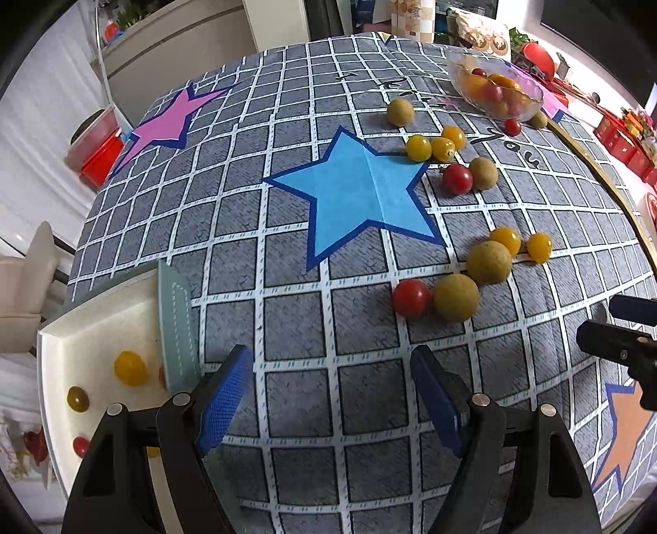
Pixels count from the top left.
Prompt: To make 'the dull yellow-green round fruit at pixel <489, 258> is ___ the camera than the dull yellow fruit at pixel <400, 112>' false, which would you put in the blank, closer to or farther from?
Response: farther from

Prompt: Scrolling through this picture from its lower end, which of the dull yellow fruit at pixel <400, 112> or the dull yellow-green round fruit at pixel <489, 258> do you come across first?
Response: the dull yellow-green round fruit

Prompt: In a Cartesian frame with y pointing up over the image, would subtracting the y of the red cherry tomato at pixel <411, 295> from the y of the dull yellow fruit at pixel <400, 112> give a positive or negative number?
Response: positive

